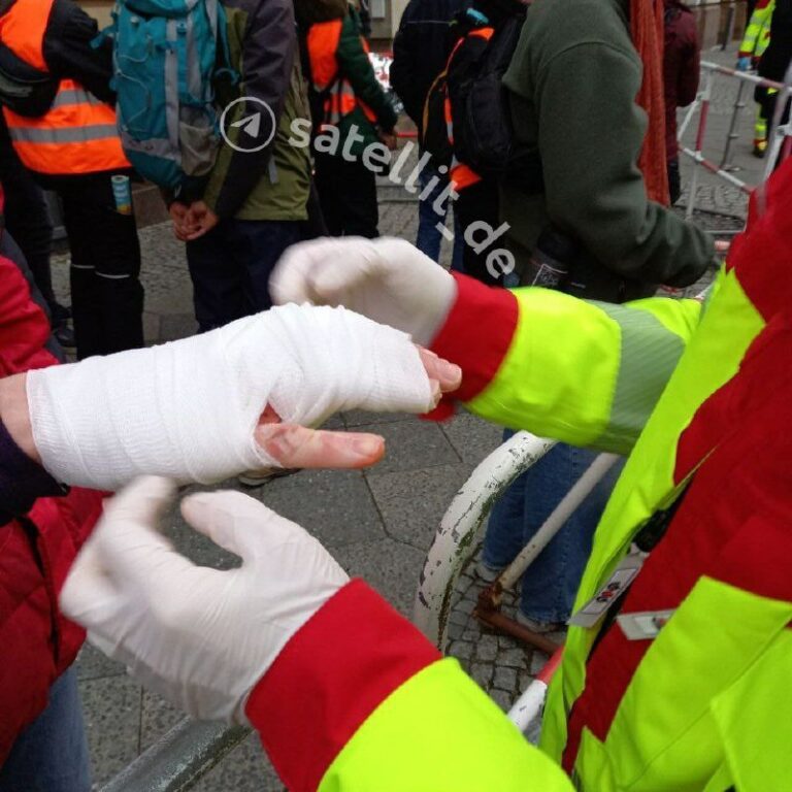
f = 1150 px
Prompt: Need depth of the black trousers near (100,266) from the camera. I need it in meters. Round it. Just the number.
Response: 4.0

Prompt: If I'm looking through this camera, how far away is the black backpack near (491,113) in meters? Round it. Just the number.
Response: 3.0

